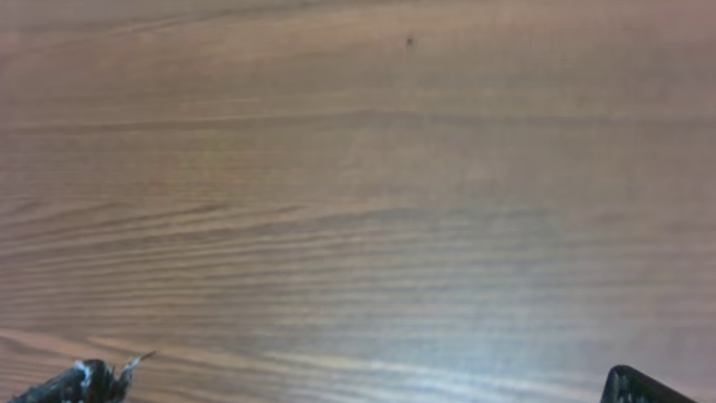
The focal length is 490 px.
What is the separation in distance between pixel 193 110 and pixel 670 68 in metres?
0.434

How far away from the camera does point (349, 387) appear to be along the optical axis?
31.6 cm

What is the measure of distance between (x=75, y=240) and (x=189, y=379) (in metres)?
0.177

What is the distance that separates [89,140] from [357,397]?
37.1 centimetres

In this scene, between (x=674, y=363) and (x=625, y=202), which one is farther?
(x=625, y=202)

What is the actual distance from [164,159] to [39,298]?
0.505 feet

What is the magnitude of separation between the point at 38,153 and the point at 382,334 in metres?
0.398

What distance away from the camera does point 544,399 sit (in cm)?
29.1

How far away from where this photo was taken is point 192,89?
1.641ft

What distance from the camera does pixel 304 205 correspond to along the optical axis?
1.308 feet

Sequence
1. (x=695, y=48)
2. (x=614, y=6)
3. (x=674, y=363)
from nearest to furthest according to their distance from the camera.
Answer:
(x=674, y=363) < (x=695, y=48) < (x=614, y=6)

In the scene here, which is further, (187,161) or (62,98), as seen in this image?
(62,98)

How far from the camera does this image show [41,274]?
0.410 meters

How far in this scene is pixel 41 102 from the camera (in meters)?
0.534

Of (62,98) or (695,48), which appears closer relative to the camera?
(695,48)

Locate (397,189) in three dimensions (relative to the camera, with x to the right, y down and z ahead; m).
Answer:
(0.032, -0.009, 0.391)

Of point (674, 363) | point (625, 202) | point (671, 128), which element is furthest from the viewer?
point (671, 128)

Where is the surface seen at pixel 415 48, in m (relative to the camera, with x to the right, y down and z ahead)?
(0.056, -0.148, 0.474)

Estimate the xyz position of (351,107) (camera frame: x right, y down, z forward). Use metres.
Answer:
(-0.006, -0.086, 0.448)

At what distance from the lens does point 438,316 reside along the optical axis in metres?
0.330

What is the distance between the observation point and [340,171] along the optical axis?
0.411 meters

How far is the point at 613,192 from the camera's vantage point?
1.166 feet

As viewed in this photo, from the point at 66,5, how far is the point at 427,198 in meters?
0.503
